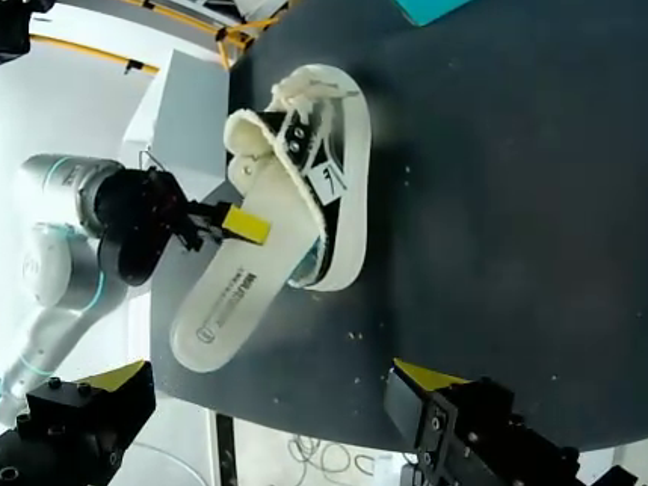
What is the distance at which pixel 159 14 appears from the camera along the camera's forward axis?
1610 millimetres

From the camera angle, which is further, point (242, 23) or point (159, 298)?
point (242, 23)

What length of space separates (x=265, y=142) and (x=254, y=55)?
1.253ft

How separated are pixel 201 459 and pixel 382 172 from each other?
190.8 cm

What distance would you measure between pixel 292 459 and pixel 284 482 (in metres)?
0.163

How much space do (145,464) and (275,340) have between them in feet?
5.268

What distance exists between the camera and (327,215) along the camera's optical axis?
0.910 ft

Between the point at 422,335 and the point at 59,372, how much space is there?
158.8 cm

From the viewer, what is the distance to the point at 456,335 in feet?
0.740

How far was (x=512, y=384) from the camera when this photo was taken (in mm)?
185

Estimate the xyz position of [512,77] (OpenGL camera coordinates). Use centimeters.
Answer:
(16.9, 14.1, -21.4)

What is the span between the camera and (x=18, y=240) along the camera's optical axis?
39.25 inches

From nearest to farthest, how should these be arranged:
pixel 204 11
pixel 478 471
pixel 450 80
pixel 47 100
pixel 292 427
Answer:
1. pixel 478 471
2. pixel 450 80
3. pixel 292 427
4. pixel 47 100
5. pixel 204 11

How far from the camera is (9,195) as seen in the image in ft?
3.227

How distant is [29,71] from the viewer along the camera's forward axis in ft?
3.553

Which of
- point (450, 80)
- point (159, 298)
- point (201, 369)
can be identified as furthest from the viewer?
point (159, 298)

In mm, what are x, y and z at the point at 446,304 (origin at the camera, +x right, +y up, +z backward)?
(98, -47, -237)

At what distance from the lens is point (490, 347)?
8.06 inches

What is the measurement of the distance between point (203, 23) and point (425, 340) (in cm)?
225.6

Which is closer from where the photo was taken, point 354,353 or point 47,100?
point 354,353

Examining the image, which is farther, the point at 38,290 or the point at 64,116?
the point at 64,116

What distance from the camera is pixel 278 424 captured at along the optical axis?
335mm

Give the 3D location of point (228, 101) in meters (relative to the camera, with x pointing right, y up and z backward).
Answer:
(-0.183, 0.288, -0.580)
